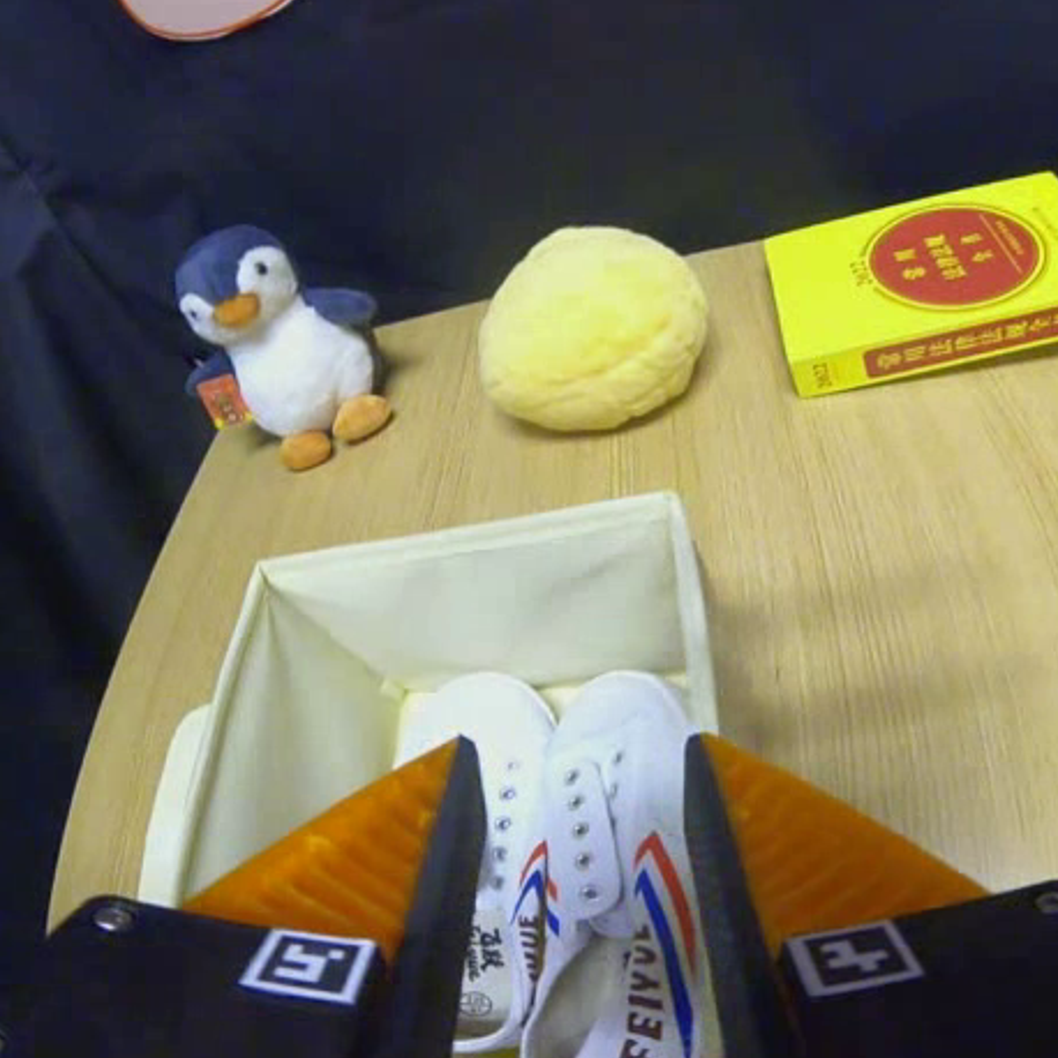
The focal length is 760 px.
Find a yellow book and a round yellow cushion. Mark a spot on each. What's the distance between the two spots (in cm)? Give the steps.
Yellow book: at (950, 280), depth ≈ 47.5 cm
Round yellow cushion: at (592, 326), depth ≈ 48.4 cm
Difference in the image plane ≈ 25.4 cm
Depth difference = 48.4 − 47.5 = 0.9 cm
Total distance = √(difference in the image plane² + depth difference²) = √(25.4² + 0.9²) = 25.4 cm
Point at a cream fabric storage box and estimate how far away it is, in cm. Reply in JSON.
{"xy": [460, 544], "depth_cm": 29.4}
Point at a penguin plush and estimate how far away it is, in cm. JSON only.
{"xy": [280, 343], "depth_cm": 56.8}
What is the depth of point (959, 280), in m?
0.473
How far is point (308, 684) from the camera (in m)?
0.323
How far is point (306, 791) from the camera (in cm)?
29.0
